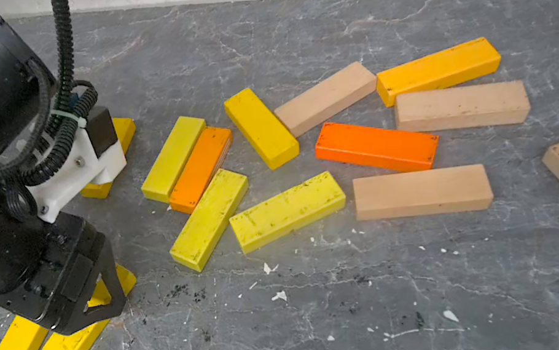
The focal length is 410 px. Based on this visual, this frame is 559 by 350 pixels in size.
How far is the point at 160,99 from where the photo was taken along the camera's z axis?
1.536ft

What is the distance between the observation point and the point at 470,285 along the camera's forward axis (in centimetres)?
31.0

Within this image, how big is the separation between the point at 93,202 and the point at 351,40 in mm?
308

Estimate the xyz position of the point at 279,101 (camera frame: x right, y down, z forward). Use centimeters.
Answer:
(-0.5, -6.6, 44.2)

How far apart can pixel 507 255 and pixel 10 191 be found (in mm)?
325

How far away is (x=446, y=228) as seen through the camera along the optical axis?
1.111 ft

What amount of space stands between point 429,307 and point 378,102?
0.188 meters

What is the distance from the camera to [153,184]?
378 millimetres

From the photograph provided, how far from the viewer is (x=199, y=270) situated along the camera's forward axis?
0.330 metres

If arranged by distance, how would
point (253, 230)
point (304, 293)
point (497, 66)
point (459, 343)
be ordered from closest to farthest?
point (459, 343)
point (304, 293)
point (253, 230)
point (497, 66)

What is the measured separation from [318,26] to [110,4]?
334 millimetres

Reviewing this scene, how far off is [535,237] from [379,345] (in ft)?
0.426

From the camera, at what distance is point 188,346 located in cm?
29.4

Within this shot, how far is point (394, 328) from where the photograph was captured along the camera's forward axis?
0.295 metres

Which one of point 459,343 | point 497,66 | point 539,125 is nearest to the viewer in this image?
point 459,343

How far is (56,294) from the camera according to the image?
219 mm

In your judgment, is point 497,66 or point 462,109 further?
point 497,66

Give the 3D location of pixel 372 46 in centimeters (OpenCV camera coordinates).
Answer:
(8.5, -11.4, 47.1)

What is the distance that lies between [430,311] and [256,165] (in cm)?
18.4

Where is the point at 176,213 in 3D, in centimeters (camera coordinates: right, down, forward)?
(-9.6, 3.3, 37.2)

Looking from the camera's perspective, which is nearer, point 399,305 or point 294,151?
point 399,305

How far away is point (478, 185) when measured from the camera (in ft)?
1.122

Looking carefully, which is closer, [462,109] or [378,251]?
[378,251]
